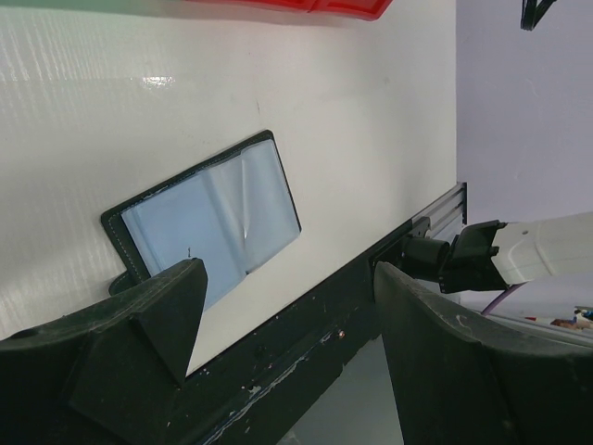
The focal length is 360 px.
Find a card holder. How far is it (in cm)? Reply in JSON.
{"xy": [225, 212], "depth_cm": 28.0}
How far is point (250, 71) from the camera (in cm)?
29.5
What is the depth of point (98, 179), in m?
0.216
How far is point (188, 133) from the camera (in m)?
0.259
